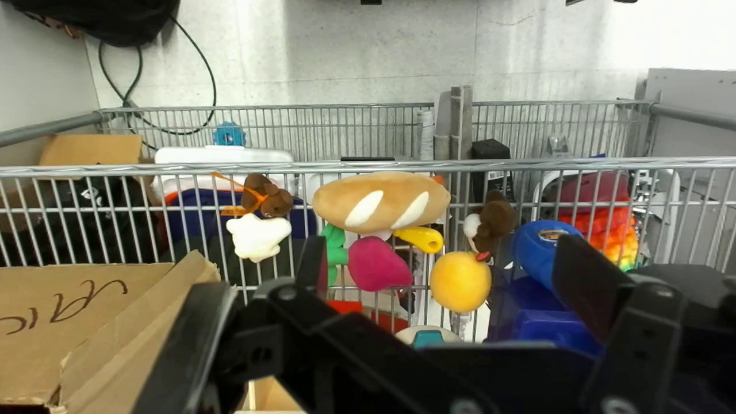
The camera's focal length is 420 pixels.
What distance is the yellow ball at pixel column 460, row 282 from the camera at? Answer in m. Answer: 0.44 m
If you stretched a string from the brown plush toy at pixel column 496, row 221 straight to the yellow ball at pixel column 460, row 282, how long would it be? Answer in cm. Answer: 7 cm
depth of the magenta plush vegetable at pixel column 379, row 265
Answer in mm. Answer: 452 mm
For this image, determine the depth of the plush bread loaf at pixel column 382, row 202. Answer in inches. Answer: 16 in
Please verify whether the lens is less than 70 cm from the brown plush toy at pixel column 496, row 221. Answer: yes
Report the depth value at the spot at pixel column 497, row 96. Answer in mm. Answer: 1137 mm
